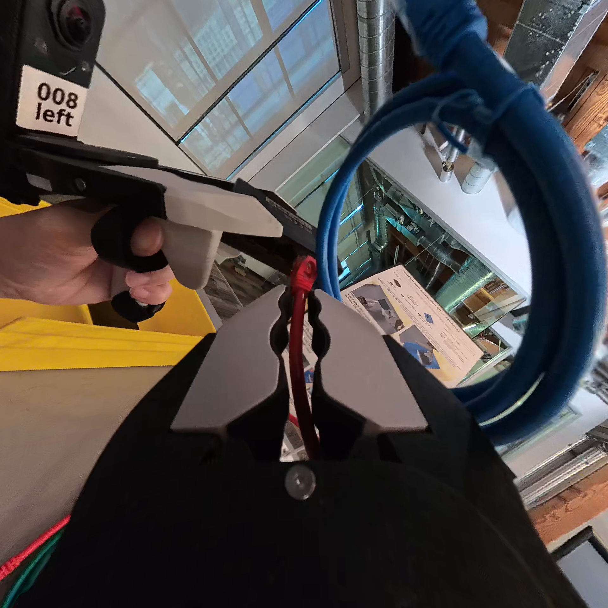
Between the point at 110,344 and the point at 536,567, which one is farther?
the point at 110,344

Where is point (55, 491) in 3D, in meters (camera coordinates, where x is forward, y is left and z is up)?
(0.247, 0.241, -0.182)

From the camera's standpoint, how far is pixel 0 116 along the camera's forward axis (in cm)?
13.2

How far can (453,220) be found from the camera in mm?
2686

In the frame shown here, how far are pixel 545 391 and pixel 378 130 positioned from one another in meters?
0.098

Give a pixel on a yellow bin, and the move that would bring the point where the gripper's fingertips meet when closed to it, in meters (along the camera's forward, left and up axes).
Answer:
(82,342), offset (0.151, 0.256, -0.051)

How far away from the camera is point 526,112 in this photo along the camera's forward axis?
58mm

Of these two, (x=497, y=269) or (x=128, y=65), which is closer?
(x=128, y=65)

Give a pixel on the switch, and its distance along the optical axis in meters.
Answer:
(289, 220), 0.172 meters

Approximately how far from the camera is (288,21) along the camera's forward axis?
240.4 centimetres

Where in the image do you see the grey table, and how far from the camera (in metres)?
(66,427), 0.287 metres

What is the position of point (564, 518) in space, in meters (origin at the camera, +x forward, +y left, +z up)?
(2.003, -2.048, -1.685)

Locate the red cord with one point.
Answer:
(298, 363)

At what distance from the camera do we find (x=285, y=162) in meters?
3.310

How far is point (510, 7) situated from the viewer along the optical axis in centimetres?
170.0

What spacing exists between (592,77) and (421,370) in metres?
3.113

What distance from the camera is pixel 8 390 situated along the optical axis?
268 millimetres

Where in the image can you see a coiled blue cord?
(559, 262)

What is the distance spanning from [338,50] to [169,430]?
3942 millimetres

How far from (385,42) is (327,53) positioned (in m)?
0.859

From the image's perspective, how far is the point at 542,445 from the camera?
10.328 ft

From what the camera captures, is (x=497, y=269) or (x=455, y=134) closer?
(x=455, y=134)
